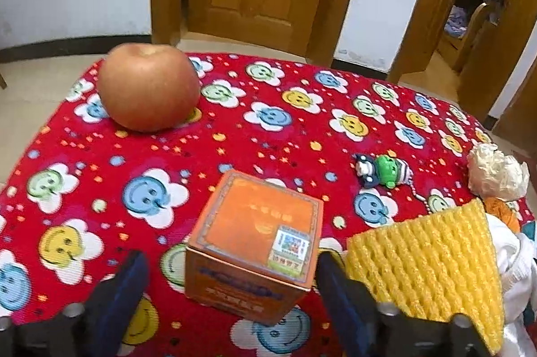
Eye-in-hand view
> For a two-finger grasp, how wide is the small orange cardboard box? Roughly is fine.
0.04 m, roughly.
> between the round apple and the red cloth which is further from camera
It's the red cloth.
